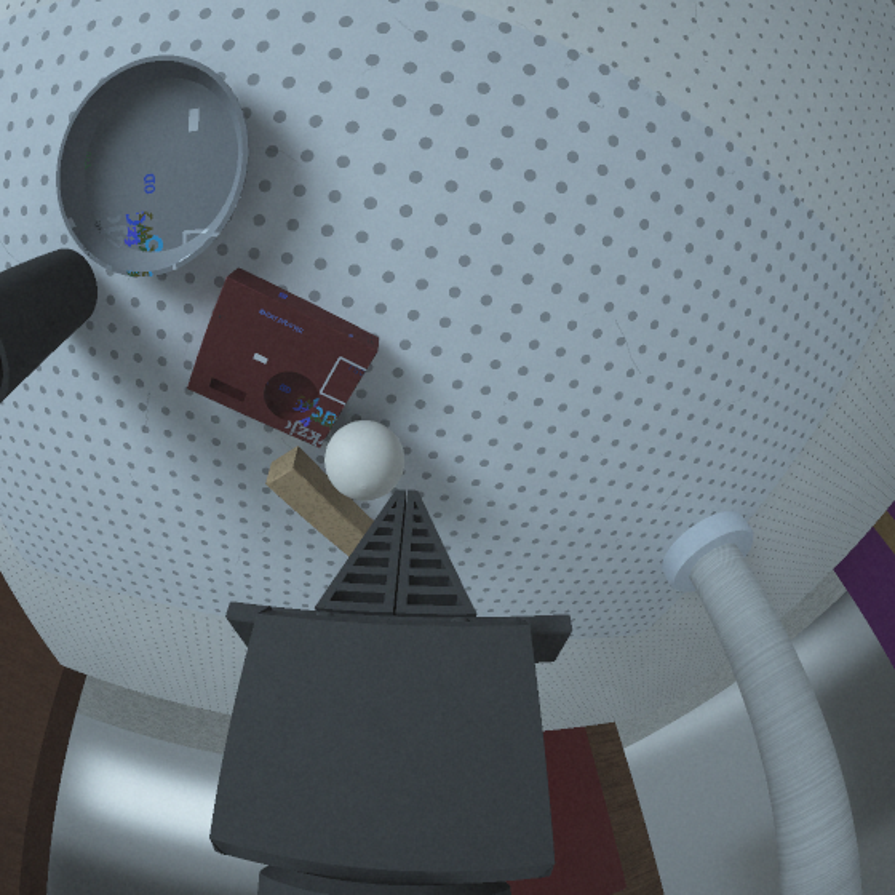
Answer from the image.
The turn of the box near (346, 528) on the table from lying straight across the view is 61 deg.
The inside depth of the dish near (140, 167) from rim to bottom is 1.2 cm.
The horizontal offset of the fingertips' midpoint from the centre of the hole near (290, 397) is 5.3 cm.
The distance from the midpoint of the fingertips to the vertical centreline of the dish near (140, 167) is 16.3 cm.
